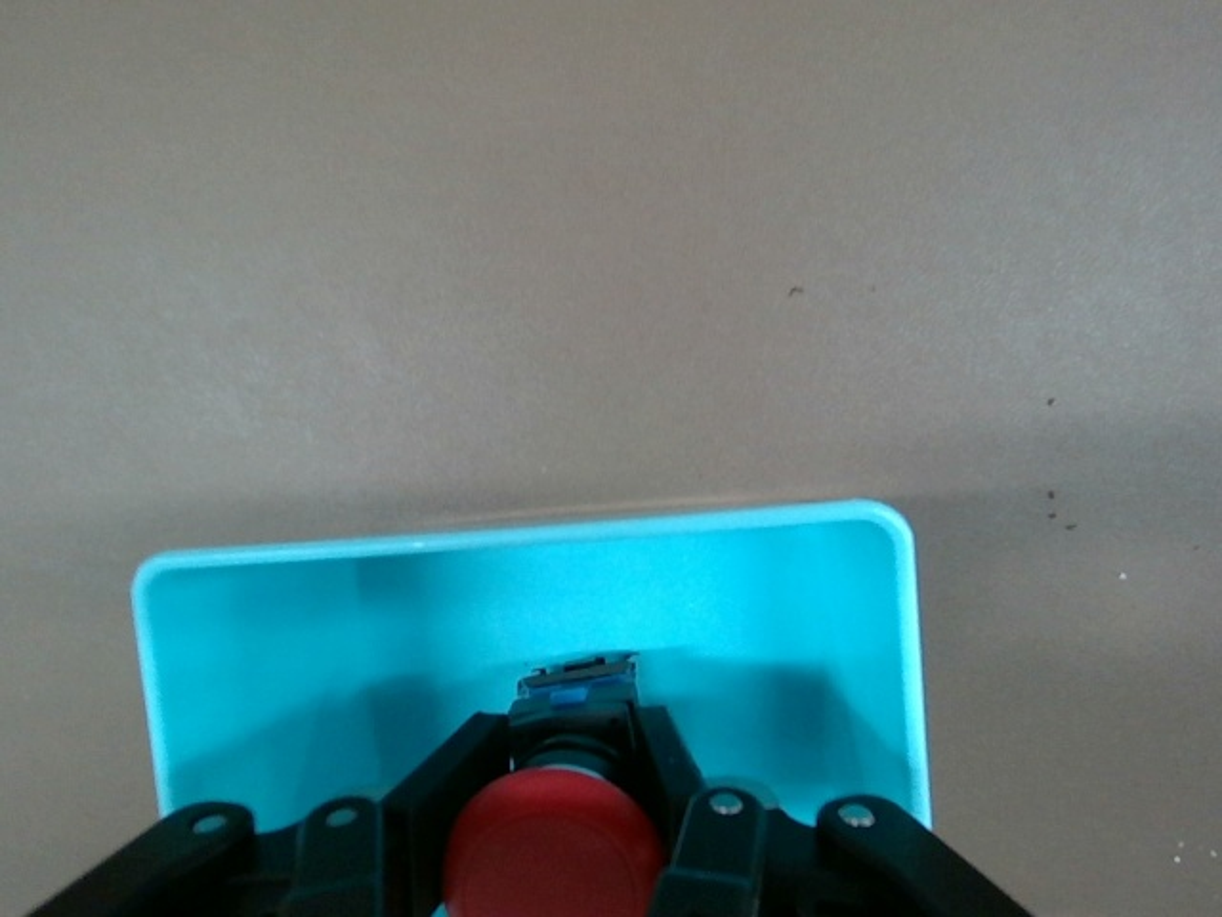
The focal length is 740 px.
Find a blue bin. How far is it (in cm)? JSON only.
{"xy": [308, 669], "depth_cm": 17.6}
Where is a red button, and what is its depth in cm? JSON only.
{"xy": [548, 841], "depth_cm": 11.6}
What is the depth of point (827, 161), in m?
0.185
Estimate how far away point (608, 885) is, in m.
0.116
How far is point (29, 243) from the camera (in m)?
0.214
